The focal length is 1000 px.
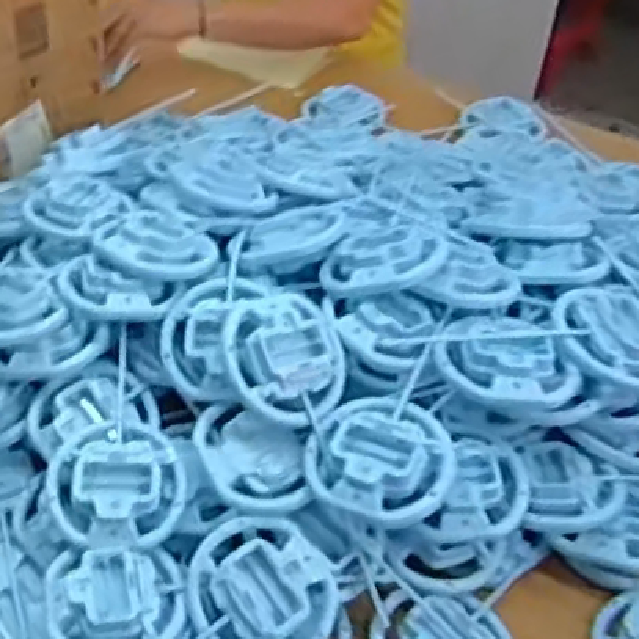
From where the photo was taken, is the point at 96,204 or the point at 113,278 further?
the point at 96,204

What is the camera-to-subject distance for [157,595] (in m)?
0.723

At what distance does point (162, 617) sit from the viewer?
2.341 ft

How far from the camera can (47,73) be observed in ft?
3.432

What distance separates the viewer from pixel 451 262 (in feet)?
2.750

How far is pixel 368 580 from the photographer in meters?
0.762

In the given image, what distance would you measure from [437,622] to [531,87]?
2.112 meters

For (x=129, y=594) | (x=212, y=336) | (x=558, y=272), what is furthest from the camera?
(x=558, y=272)

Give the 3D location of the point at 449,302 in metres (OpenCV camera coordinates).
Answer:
(0.103, -0.015, 0.829)

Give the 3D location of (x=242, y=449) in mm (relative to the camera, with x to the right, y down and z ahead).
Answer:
(-60, 100, 772)

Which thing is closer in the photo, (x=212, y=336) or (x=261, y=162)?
(x=212, y=336)

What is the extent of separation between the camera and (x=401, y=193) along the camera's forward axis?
974mm

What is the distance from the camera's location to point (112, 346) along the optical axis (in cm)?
83.1

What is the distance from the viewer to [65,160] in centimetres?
96.3

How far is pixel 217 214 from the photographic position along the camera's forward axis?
905 millimetres

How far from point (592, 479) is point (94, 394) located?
401 mm

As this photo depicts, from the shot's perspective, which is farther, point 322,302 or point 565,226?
point 565,226

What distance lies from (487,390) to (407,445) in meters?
0.082

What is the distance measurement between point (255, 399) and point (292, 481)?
2.66 inches

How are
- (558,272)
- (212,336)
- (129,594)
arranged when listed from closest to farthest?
1. (129,594)
2. (212,336)
3. (558,272)

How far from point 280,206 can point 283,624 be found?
40.5cm

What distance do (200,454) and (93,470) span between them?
8.3cm

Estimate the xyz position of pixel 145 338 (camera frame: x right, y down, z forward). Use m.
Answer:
(-0.150, 0.016, 0.846)
